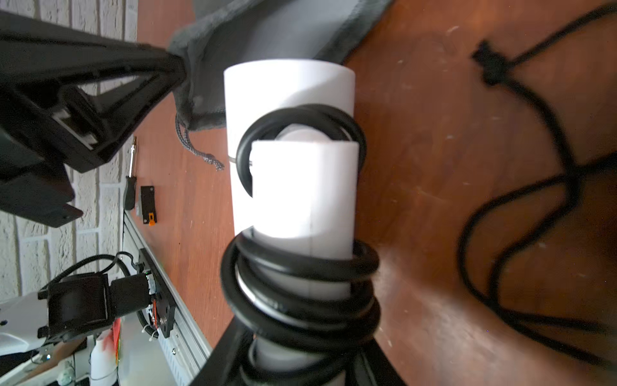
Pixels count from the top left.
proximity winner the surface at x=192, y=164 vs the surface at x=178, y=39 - The surface at x=178, y=39.
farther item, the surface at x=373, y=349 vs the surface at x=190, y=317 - The surface at x=190, y=317.
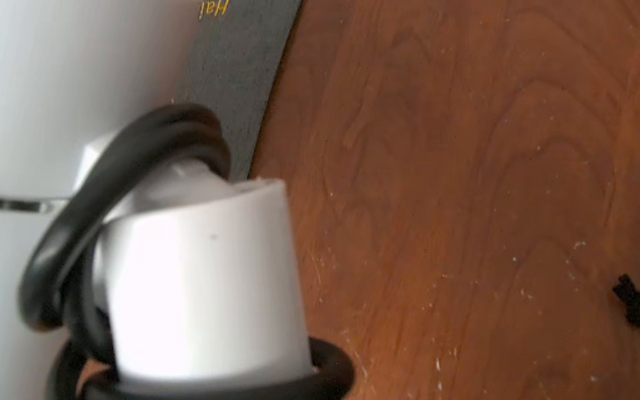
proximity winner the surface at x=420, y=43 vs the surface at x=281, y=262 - The surface at x=281, y=262.
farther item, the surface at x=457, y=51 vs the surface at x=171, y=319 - The surface at x=457, y=51.
